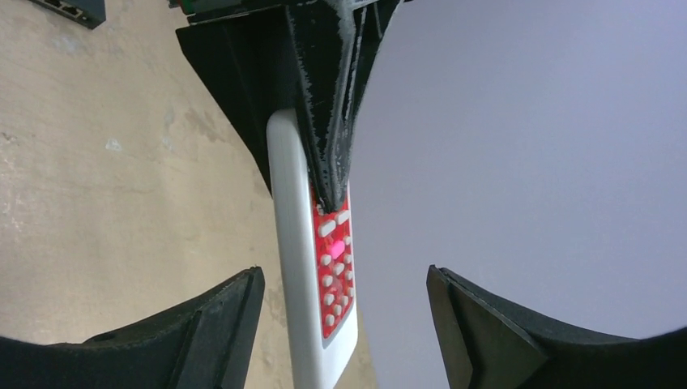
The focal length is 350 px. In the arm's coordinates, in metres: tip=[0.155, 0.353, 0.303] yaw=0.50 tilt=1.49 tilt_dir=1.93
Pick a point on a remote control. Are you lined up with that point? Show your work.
Remote control: pixel (313, 232)
Spot straight below the gripper: (312, 268)
Error right in the picture ≈ -0.009 m
Error up in the picture ≈ 0.011 m
Picture right, in the arm's axes = (cos(yaw), sin(yaw)) = (cos(0.50), sin(0.50)) = (0.878, 0.479)
Picture up, in the arm's axes = (-sin(yaw), cos(yaw)) = (-0.479, 0.878)
Move = error right × picture right + error up × picture up = -0.009 × (0.878, 0.479) + 0.011 × (-0.479, 0.878) = (-0.013, 0.005) m
Goal = tip + move = (0.155, 0.353) + (-0.013, 0.005) = (0.142, 0.358) m
Distance to move = √((-0.013)² + 0.005²) = 0.014 m
Lined up (within 0.02 m)? 0.014 < 0.02, so yes
